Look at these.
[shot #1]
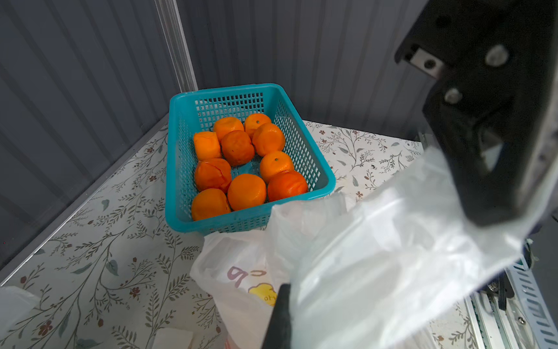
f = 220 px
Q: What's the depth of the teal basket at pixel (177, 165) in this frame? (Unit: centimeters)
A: approximately 38.3 cm
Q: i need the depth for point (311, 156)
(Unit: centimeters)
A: approximately 41.2 cm
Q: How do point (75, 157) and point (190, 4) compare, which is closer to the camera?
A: point (75, 157)
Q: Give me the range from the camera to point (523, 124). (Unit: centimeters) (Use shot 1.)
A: approximately 5.9 cm
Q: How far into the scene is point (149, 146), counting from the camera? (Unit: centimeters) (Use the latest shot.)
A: approximately 55.2 cm
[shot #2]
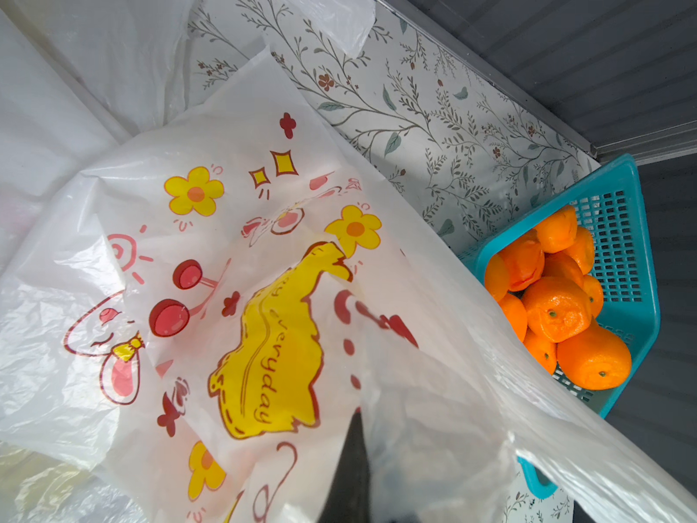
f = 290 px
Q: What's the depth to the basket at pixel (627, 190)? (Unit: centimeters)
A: approximately 38.5 cm
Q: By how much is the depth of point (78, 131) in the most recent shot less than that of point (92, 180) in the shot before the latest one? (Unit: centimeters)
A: 28.8 cm
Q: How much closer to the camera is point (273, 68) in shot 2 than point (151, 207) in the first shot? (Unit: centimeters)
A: 17.9 cm
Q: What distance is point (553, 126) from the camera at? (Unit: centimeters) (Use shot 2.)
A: approximately 46.8 cm
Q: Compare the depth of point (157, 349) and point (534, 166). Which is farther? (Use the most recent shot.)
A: point (534, 166)
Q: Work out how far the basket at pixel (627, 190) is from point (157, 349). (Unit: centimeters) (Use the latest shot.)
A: approximately 56.7 cm
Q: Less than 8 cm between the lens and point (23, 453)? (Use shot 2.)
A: no
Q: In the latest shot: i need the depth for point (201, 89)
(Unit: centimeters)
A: approximately 24.3 cm
